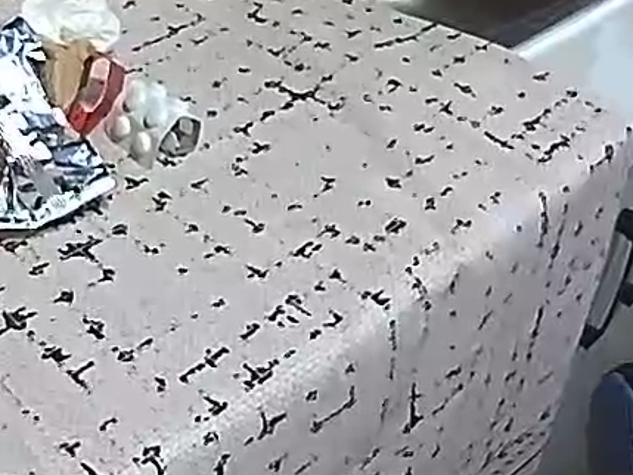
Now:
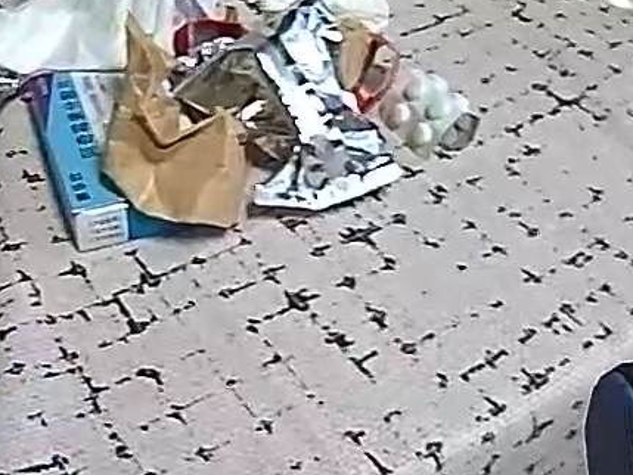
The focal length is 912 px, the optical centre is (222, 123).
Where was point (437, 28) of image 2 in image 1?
[170, 39]
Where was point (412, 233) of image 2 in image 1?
[132, 242]
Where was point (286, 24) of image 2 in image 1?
out of view
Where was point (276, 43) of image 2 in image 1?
out of view
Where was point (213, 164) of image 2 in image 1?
out of view
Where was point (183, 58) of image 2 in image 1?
out of view
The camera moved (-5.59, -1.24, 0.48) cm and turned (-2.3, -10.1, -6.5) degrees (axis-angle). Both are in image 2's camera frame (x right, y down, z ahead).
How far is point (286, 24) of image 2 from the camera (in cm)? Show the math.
In image 1: out of view, so can't triangulate
Depth: about 39.8 cm
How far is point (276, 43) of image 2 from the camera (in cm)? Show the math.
In image 1: out of view, so can't triangulate
Depth: about 39.0 cm
